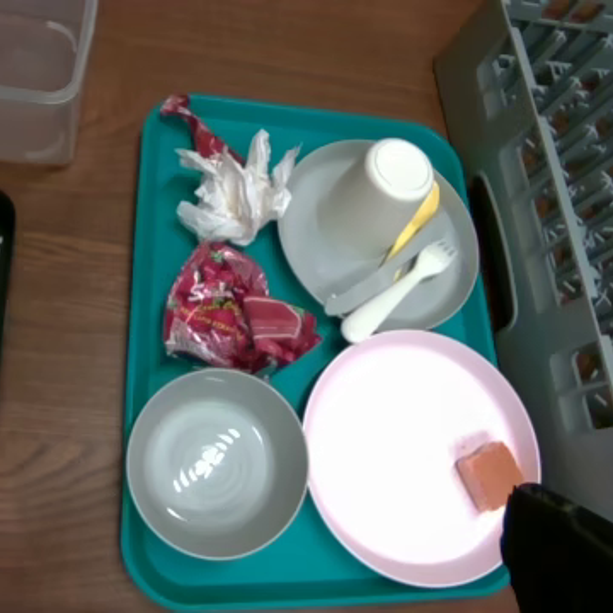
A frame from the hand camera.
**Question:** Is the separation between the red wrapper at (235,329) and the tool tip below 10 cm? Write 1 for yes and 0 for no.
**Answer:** 0

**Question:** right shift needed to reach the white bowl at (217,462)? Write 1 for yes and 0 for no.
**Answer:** 0

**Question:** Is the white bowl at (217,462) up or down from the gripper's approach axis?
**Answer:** For pointing at the white bowl at (217,462), the required vertical shift in the gripper's own frame is down.

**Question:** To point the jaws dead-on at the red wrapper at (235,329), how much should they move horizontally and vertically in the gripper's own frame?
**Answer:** Shift 0.006 m to the left and 0.124 m down.

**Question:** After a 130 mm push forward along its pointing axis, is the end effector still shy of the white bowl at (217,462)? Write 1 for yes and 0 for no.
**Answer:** 1

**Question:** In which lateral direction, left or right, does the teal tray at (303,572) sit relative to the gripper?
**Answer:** Right, as far as I can tell.

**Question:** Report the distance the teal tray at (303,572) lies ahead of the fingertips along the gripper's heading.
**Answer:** 0.196 m along the approach axis.

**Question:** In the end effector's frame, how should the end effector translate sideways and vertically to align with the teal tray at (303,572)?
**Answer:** The alignment correction needed for the teal tray at (303,572) in gripper coordinates is 0.043 m to the right and 0.266 m down.

